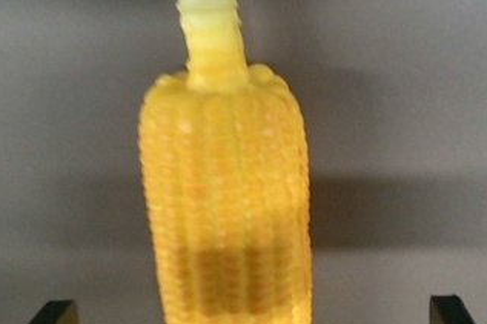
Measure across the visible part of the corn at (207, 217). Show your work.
Actual span ≈ 4.9 cm
Edges: (150, 220), (308, 212)
Span in the image = √((308 − 150)² + (220 − 212)²) = 158 px
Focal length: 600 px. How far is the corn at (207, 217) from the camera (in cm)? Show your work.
Depth = focal length × actual span / span in the image = 600 × 4.9 / 158 = 18.6 cm
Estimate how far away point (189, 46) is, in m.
0.183
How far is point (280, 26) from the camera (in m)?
0.195
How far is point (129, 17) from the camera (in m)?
0.196
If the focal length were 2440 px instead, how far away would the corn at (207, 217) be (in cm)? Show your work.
Depth = focal length × actual span / span in the image = 2440 × 4.9 / 158 = 75.7 cm
